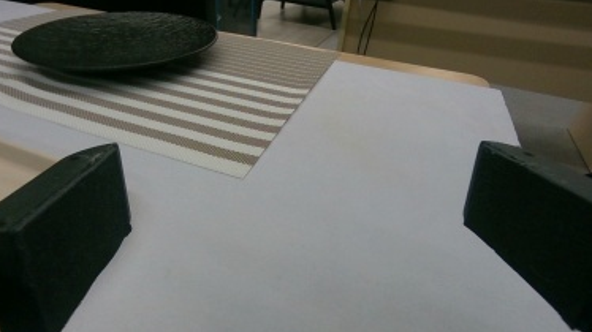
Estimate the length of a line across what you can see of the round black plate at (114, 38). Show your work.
Physical span: about 20.1 cm
Opposite edges: (11, 47), (215, 36)
Span in the image = sqrt((215 - 11)^2 + (47 - 36)^2) = 204 px
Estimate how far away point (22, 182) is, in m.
0.20
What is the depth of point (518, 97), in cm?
209.7
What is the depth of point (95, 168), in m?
0.07
